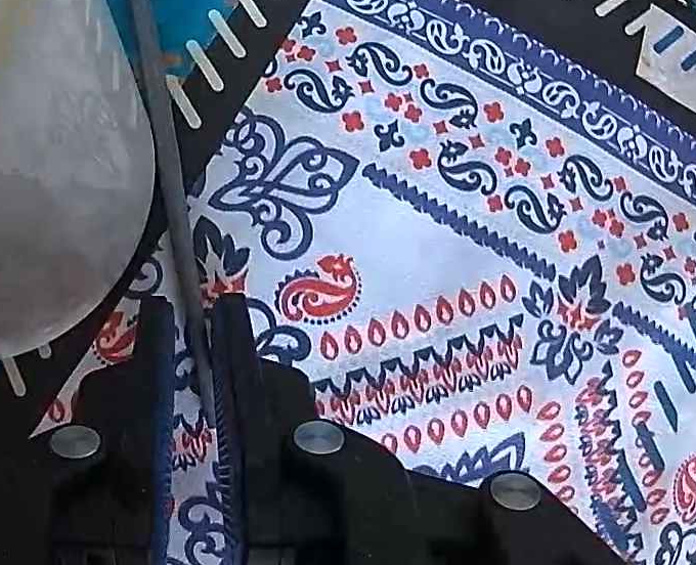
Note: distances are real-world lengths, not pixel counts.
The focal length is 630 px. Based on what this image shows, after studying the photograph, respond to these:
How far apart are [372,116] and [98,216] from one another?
0.229 feet

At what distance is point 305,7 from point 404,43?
0.026 m

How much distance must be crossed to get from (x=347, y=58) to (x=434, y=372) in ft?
0.244

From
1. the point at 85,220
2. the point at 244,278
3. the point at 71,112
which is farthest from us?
the point at 244,278

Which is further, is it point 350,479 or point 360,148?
point 360,148

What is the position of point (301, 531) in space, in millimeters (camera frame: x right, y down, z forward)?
(-4, 32, 77)

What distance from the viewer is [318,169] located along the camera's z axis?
138 mm

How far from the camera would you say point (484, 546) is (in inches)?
2.98

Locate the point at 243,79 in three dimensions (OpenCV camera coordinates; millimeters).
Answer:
(-24, -47, 140)

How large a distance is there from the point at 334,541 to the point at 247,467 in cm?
1.6

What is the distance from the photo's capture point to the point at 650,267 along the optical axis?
14.6 centimetres

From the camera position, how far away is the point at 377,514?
0.074 metres

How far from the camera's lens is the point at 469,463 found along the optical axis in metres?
0.134

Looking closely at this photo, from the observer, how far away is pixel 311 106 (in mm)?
140

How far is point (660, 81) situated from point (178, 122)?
0.131m

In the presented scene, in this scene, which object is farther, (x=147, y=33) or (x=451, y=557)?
(x=147, y=33)

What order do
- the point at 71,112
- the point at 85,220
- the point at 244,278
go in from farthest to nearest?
the point at 244,278
the point at 85,220
the point at 71,112

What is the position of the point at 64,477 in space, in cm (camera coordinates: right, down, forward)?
(-3.3, 2.5, 7.0)

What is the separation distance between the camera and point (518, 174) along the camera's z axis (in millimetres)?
145

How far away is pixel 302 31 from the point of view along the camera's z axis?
14.4cm

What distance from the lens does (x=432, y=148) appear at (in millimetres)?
143

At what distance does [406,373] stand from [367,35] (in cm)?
7.9
